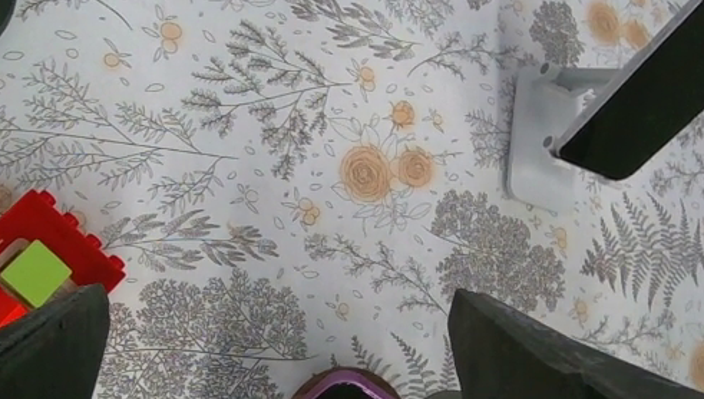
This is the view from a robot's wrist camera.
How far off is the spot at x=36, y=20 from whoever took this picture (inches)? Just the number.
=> 13.3
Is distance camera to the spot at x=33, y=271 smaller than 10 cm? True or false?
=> False
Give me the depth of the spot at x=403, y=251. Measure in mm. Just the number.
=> 431
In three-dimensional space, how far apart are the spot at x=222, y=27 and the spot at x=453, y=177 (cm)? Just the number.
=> 19.5
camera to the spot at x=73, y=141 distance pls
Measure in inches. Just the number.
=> 13.3
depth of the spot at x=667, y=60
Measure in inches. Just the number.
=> 15.8
